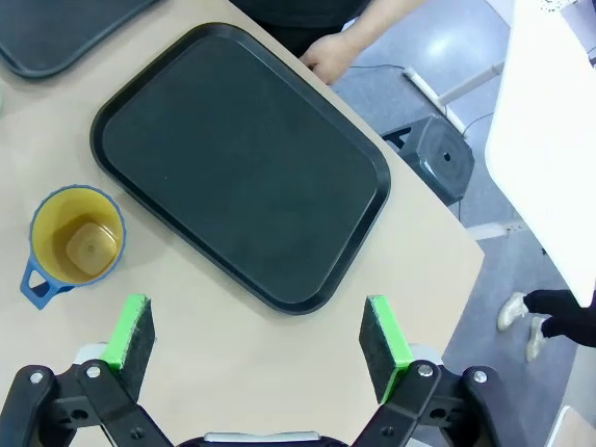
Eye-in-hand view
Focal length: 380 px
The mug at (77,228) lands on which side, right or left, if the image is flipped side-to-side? right
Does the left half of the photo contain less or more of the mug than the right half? more
